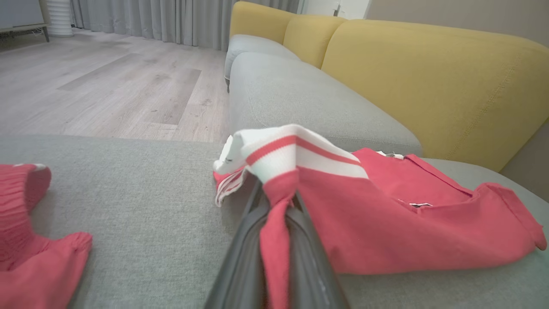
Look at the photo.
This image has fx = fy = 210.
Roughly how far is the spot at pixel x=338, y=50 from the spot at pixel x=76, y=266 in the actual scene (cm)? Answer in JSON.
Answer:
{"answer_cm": 148.2}
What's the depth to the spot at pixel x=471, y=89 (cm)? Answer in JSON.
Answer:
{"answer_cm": 57.2}
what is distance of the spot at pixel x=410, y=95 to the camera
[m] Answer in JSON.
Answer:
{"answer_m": 0.761}
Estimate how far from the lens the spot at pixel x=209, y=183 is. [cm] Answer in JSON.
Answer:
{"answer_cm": 23.7}
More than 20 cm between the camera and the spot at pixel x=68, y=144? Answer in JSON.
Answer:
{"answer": true}
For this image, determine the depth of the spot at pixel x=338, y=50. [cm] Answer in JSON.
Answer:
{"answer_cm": 128.2}
